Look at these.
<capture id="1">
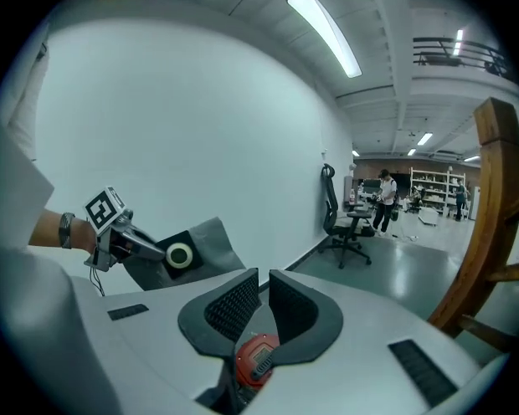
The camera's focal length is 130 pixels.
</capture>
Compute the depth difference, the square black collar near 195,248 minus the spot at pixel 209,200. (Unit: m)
-0.402
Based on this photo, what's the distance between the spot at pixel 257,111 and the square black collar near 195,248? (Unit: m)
0.931
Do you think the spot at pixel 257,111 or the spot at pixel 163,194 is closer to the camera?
spot at pixel 163,194
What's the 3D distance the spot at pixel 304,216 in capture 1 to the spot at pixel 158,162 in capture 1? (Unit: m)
1.280
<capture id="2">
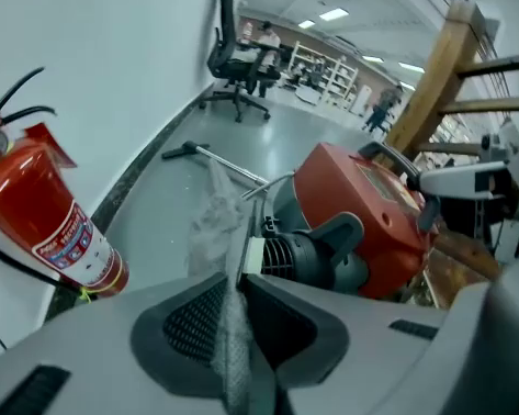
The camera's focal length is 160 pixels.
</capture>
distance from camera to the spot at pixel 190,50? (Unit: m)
0.725
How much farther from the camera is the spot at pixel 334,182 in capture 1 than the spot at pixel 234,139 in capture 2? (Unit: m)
0.747
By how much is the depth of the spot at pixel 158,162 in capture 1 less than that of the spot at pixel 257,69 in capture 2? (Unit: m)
0.526
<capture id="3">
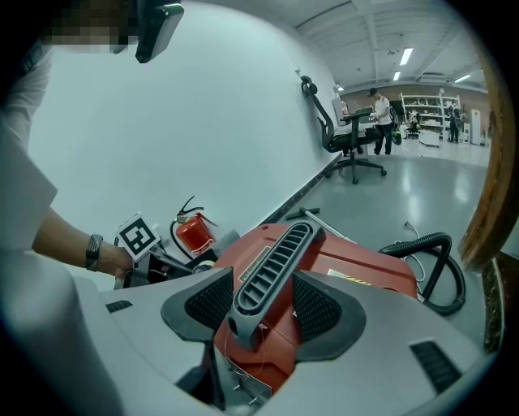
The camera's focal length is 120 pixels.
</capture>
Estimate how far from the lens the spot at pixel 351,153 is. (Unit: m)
1.114
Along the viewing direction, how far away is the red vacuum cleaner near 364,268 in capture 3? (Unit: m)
0.099
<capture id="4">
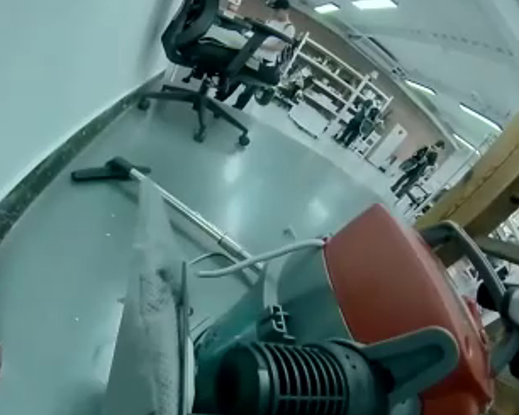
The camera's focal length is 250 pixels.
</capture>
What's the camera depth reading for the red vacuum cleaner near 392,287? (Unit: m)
0.167
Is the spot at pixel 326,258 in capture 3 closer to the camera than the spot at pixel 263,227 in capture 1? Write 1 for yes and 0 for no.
1
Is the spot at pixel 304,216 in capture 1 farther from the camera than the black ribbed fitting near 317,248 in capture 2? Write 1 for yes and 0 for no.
1
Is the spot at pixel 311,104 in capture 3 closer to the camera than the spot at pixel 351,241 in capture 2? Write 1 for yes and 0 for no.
0
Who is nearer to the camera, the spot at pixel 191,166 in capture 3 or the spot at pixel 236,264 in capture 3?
spot at pixel 236,264 in capture 3
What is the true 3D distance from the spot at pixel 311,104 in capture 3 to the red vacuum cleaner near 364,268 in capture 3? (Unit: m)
1.691
